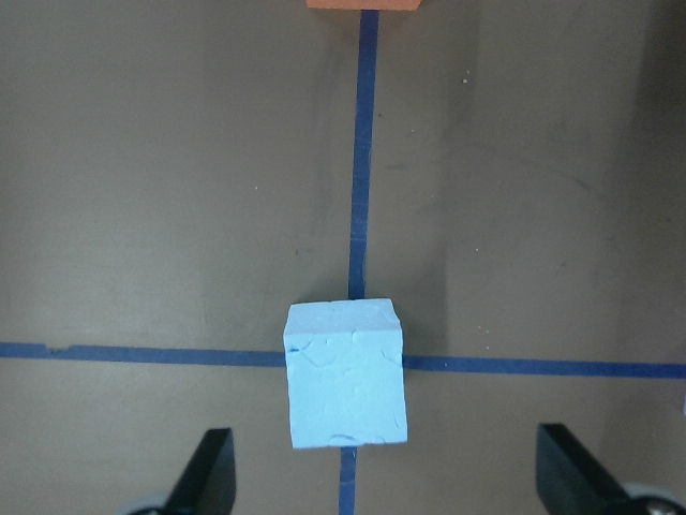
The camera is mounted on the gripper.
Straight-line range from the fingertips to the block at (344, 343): 9 cm.
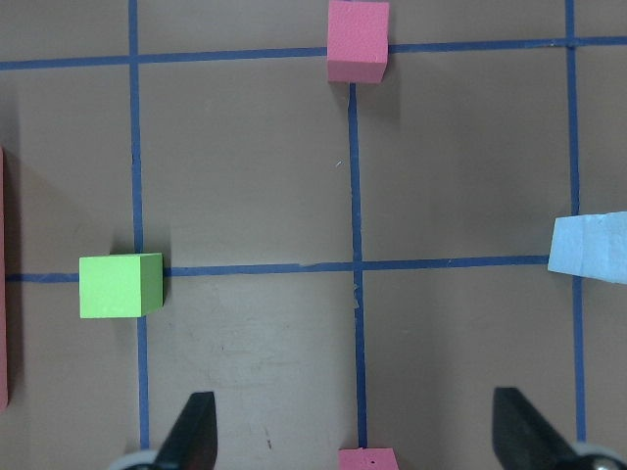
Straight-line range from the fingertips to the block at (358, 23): 39 cm.
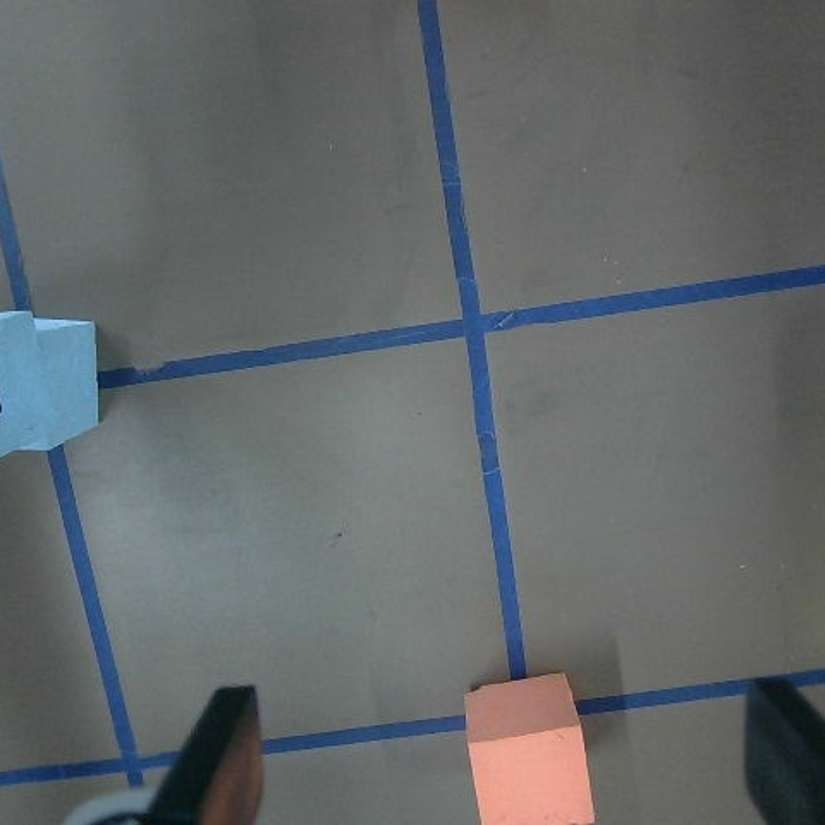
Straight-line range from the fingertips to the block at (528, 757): 29 cm.
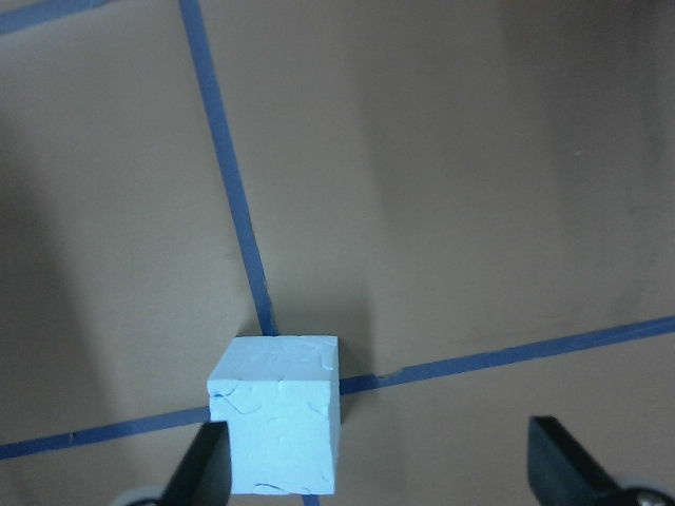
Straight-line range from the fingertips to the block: 8 cm.
